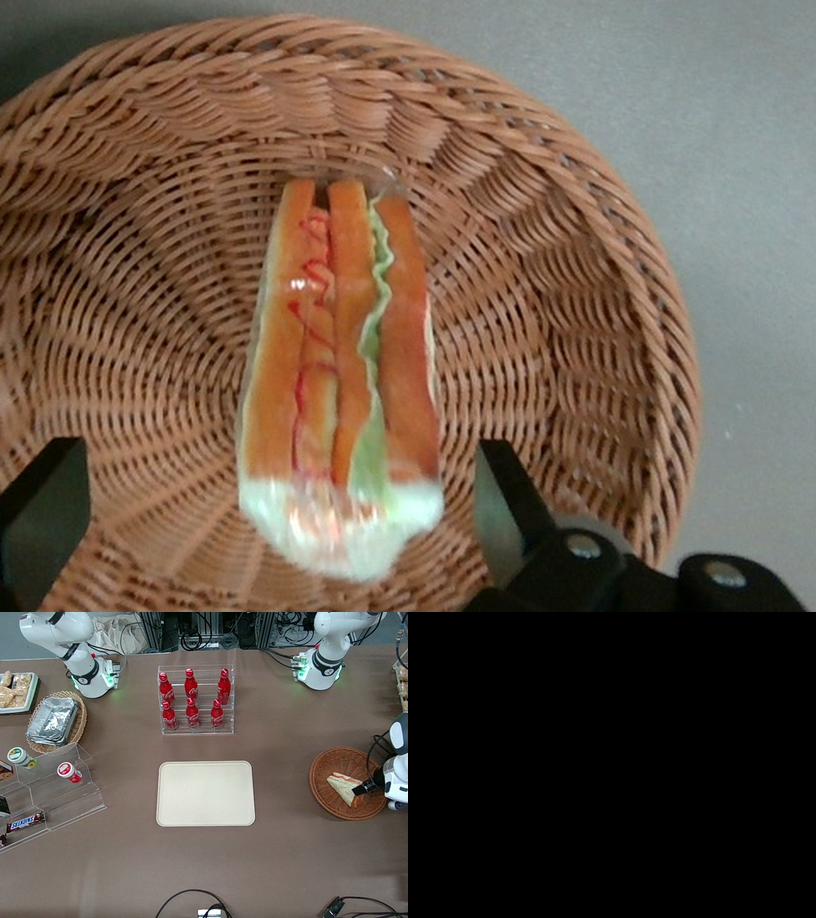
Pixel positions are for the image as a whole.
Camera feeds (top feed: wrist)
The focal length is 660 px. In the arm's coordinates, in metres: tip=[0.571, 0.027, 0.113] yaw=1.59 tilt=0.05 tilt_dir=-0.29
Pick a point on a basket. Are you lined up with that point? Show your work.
Basket: pixel (94, 265)
Where the gripper would land: (286, 450)
Offset right in the image ≈ -0.085 m
Offset up in the image ≈ 0.021 m
Image right, in the arm's axes = (cos(yaw), sin(yaw)) = (cos(1.59), sin(1.59)) = (-0.019, 1.000)
Image up, in the arm's axes = (-sin(yaw), cos(yaw)) = (-1.000, -0.019)
Move = offset right × image right + offset up × image up = -0.085 × (-0.019, 1.000) + 0.021 × (-1.000, -0.019) = (-0.019, -0.085) m
New position = tip + move = (0.571, 0.027) + (-0.019, -0.085) = (0.552, -0.058) m
Length of the move = √((-0.019)² + (-0.085)²) = 0.087 m
Lined up (within 0.02 m)? 0.087 ≥ 0.02, so no
